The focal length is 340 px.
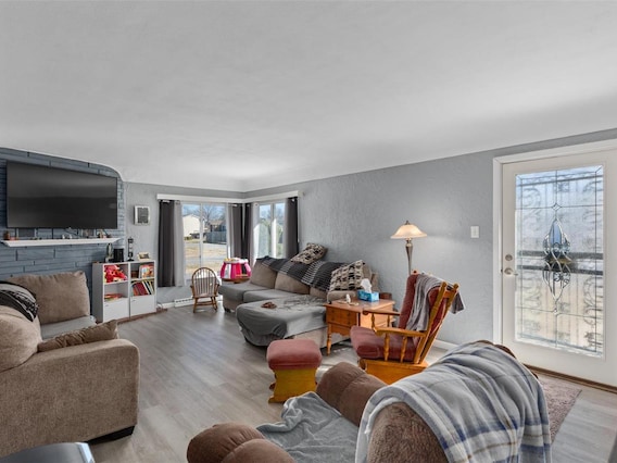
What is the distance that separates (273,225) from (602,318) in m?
4.94

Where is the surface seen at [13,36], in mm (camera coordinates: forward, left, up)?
(1765, 1525, 1007)

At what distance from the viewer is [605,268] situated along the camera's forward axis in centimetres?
299

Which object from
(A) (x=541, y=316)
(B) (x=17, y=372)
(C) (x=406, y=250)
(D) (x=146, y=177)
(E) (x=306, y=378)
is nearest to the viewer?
(B) (x=17, y=372)

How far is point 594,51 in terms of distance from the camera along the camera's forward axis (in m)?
1.95

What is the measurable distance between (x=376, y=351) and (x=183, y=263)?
4.48 m

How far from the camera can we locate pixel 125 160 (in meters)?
4.91

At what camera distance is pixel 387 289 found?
4.53 meters

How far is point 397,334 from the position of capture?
107 inches

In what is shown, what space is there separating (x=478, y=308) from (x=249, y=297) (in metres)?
2.95

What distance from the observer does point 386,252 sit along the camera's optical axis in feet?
15.0

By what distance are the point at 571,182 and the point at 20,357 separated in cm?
437

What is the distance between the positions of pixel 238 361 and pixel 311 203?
9.42ft

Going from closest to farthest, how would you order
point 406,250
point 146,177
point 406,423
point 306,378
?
1. point 406,423
2. point 306,378
3. point 406,250
4. point 146,177

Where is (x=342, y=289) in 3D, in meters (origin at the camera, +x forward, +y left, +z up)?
(4.37, -0.43, -0.74)

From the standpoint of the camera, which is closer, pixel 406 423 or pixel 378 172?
pixel 406 423

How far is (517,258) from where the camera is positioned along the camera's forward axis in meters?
3.50

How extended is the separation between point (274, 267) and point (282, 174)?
5.36ft

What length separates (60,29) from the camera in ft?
5.65

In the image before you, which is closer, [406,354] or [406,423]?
[406,423]

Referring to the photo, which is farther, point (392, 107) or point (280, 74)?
point (392, 107)

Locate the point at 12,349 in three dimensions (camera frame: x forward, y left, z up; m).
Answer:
(1.89, 1.64, -0.65)

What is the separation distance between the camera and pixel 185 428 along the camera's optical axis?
2382mm
